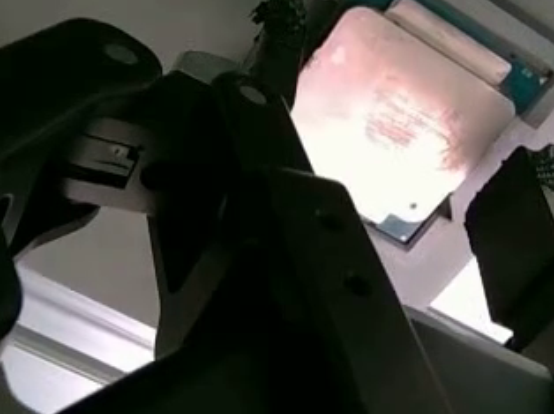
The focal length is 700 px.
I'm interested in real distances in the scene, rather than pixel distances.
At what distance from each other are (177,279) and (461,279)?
107mm

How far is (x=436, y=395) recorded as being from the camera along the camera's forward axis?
0.070 m

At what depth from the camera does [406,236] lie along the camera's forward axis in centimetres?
16.9

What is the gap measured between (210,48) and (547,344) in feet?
0.320

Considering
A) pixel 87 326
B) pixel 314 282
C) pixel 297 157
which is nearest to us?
pixel 314 282

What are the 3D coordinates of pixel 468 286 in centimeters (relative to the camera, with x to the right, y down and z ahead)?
(5.5, 2.3, 19.7)

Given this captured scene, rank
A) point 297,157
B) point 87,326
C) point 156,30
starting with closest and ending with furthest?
point 297,157
point 156,30
point 87,326

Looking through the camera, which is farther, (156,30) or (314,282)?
(156,30)

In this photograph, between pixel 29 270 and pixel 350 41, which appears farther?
pixel 29 270

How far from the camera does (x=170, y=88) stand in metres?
0.115

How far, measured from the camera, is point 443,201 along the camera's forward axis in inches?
6.47

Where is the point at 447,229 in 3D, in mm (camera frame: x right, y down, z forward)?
(44, 6, 178)

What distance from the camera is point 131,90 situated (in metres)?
0.103

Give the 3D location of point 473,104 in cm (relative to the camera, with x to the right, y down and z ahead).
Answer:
(4.1, -2.1, 14.3)

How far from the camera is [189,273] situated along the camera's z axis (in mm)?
107

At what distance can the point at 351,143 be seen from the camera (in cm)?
15.3

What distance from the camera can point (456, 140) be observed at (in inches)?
5.82

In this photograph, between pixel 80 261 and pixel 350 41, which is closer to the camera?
pixel 350 41

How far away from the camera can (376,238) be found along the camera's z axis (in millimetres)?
171

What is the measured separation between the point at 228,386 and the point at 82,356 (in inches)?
7.12

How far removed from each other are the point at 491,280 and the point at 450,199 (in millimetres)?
39

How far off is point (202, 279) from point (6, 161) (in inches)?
1.20

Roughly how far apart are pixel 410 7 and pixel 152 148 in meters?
0.060
